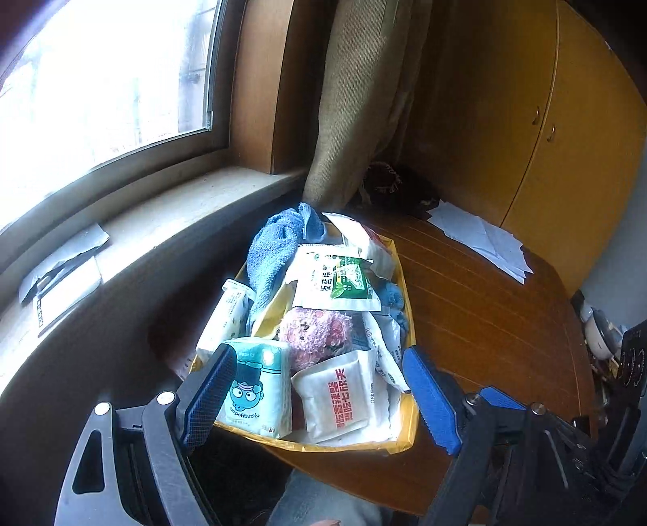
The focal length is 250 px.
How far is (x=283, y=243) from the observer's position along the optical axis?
26.4 cm

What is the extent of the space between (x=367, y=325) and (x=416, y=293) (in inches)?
7.59

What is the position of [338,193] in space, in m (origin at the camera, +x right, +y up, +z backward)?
(0.033, 0.144, -0.400)

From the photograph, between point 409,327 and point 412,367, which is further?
point 409,327

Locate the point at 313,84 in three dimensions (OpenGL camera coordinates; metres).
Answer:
(-0.008, 0.307, -0.305)

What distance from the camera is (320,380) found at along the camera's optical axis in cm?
17.3

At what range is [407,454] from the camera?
18.3cm

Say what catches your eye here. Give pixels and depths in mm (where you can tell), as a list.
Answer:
- windowsill (133, 227): 216 mm
- yellow cabinet (566, 121)
- dark cloth (388, 182): 556 mm
- blue towel (275, 251): 262 mm
- green-and-white sachet (339, 283): 201 mm
- beige curtain (356, 101): 290 mm

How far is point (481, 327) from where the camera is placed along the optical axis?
0.32 metres

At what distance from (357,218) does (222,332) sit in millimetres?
377

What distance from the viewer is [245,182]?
1.069 ft

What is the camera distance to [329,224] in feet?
1.18

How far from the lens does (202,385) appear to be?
79mm

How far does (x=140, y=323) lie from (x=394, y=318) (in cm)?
26.9

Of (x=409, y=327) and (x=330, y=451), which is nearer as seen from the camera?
(x=330, y=451)

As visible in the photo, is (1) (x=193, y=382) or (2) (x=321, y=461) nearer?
(1) (x=193, y=382)

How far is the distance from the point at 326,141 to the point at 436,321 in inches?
12.03

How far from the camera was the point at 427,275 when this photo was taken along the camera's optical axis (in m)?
0.39
